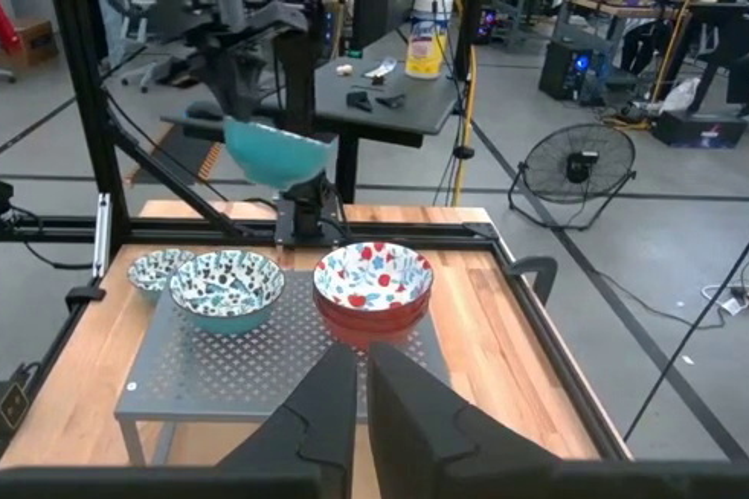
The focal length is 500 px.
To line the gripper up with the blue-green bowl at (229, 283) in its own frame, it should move 4.0 inches left and 5.4 inches down.
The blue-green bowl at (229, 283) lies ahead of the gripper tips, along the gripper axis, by 15.8 inches.
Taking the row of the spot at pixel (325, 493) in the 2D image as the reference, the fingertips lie above it.
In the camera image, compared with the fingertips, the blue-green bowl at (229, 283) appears higher.
